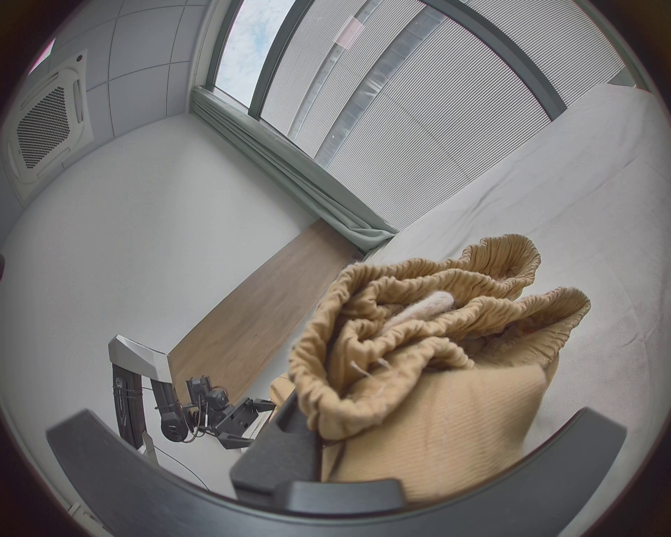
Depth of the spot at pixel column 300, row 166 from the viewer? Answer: 46.6 inches.
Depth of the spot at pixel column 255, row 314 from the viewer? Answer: 35.2 inches.
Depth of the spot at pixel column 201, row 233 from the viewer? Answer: 37.5 inches.
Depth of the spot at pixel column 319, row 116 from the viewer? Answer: 40.7 inches.
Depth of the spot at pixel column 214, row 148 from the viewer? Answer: 49.3 inches.
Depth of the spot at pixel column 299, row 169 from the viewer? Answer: 47.0 inches.
